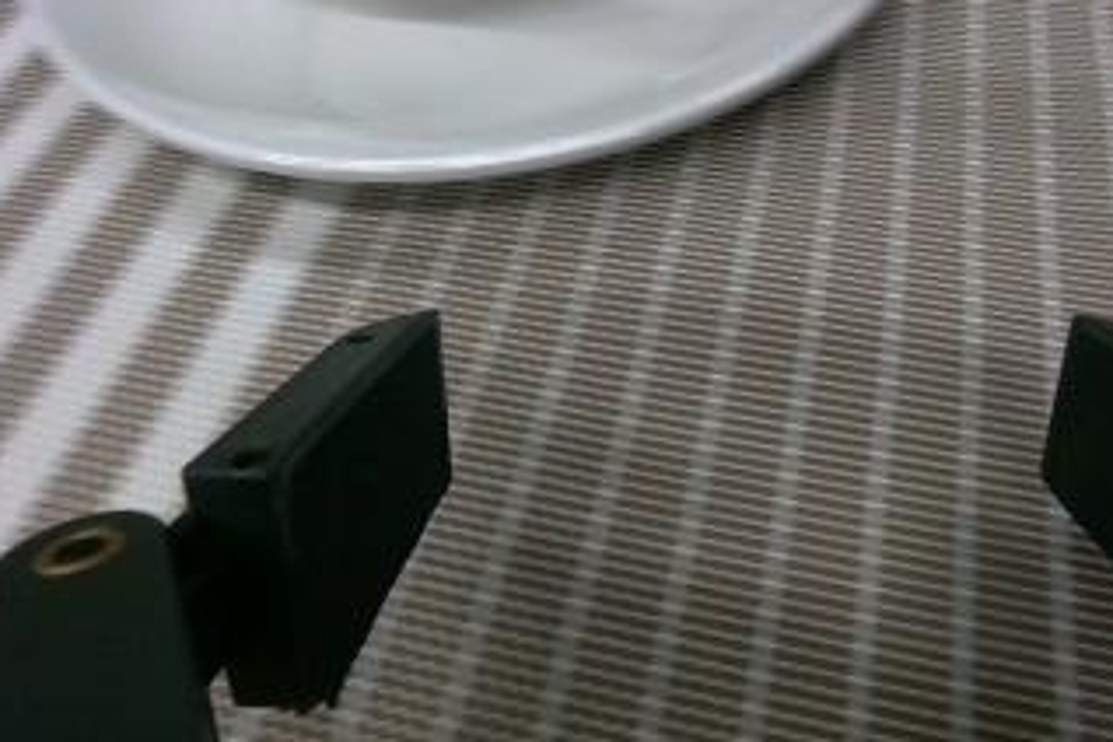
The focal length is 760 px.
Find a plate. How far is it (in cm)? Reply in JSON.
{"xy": [456, 61], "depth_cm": 15.9}
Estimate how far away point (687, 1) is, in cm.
16.7
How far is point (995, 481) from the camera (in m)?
0.11
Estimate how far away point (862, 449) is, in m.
0.12
